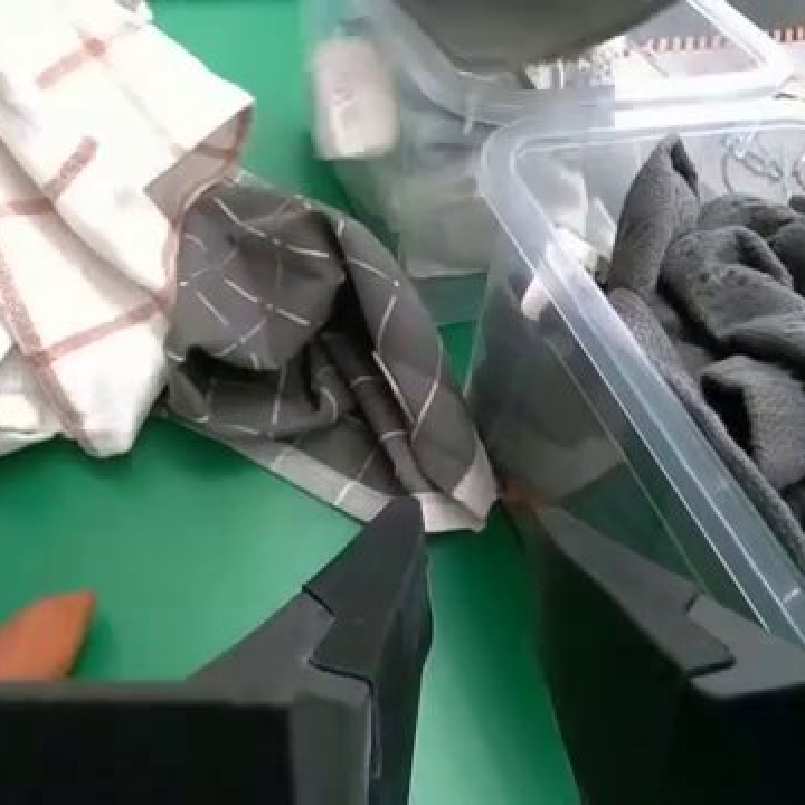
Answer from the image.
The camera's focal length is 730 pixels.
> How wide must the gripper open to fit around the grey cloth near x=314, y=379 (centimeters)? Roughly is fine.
Around 14 cm.
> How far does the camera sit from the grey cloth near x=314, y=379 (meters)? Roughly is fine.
Around 0.33 m.
